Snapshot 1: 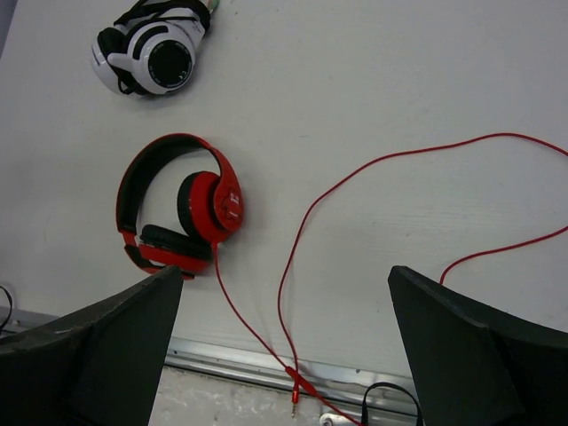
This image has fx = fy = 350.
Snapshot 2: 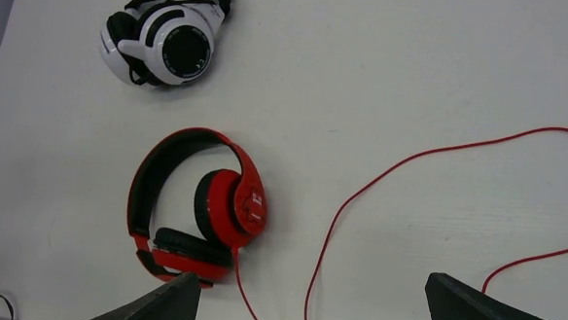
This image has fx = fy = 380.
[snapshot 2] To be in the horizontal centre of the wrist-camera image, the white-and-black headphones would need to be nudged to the right.
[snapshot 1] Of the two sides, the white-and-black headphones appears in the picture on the left.
